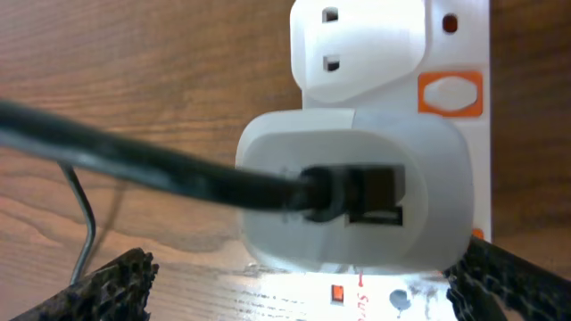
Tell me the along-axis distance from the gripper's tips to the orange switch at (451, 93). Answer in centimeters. 2.6 centimeters
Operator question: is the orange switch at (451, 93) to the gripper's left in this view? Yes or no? no
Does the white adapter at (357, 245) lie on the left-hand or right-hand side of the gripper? right
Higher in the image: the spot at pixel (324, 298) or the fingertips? the fingertips
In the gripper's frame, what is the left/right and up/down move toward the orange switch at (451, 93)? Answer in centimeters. 5.7 centimeters to the right, then 5.1 centimeters up
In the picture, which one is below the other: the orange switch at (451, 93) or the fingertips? the fingertips
